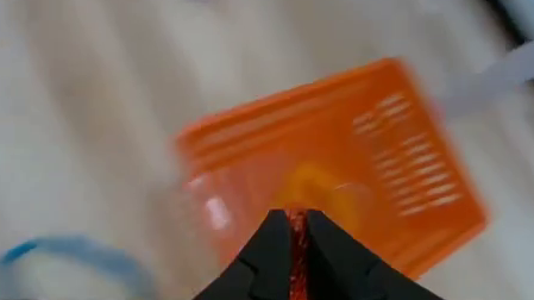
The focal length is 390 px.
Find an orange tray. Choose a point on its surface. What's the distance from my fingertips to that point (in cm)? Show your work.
Where the fingertips would meet: at (296, 227), depth ≈ 10.9 cm
Orange tray: at (333, 148), depth ≈ 26.4 cm
Forward = object depth - fingertip depth = 26.4 - 10.9 = 15.5 cm
Right of the fingertips ≈ 4.0 cm
Down from the fingertips ≈ -2.8 cm
Straight-line distance = sqrt(forward^2 + right^2 + down^2) = sqrt(15.5^2 + 4.0^2 + (-2.8)^2) = 16.3 cm
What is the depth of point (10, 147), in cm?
20.1
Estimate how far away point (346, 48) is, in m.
0.304
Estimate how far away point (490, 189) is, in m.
0.310
